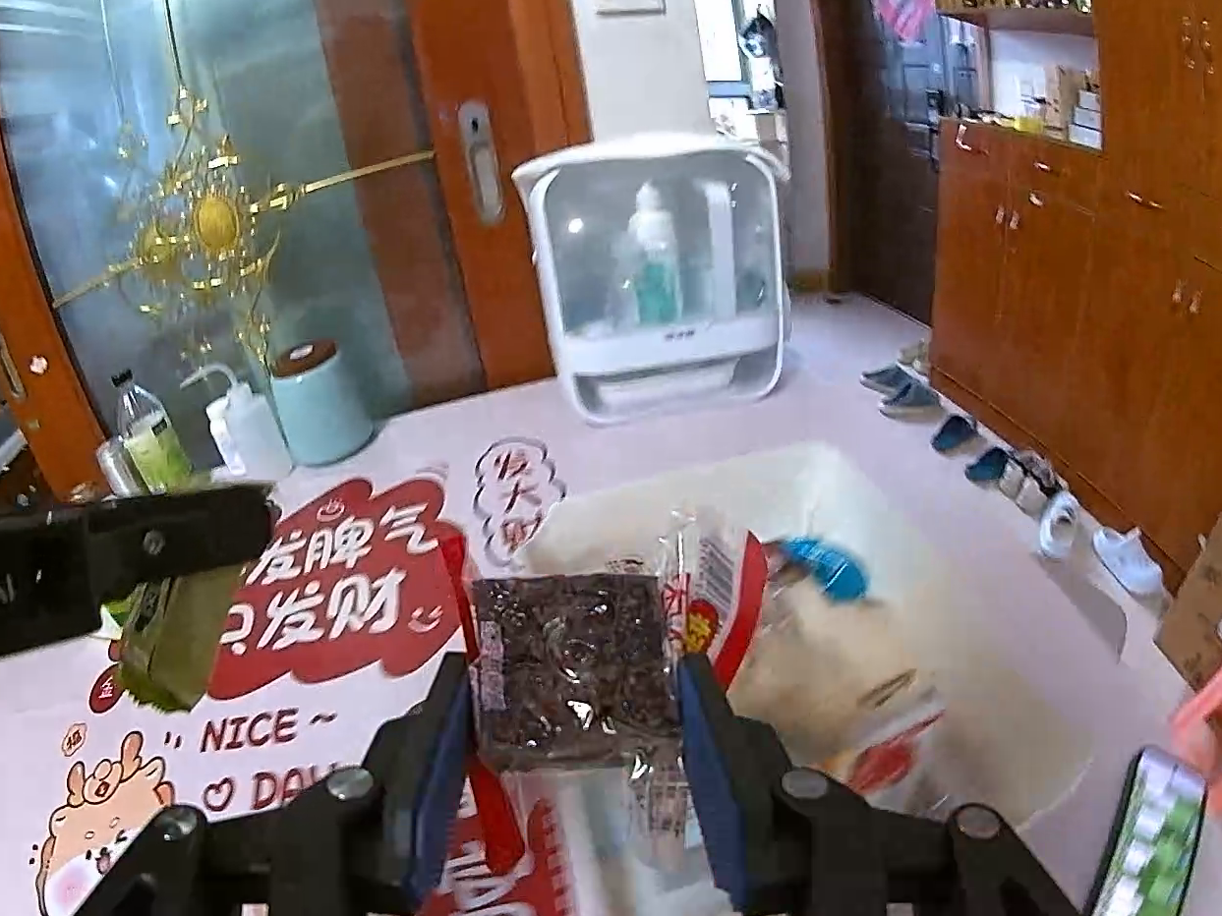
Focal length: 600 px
To sit at the horizontal centre of the frame, the green packet @ (177,617) should move right.
In the frame, the dark dried-fruit packet @ (570,675) relative to the green packet @ (177,617) is on the right.
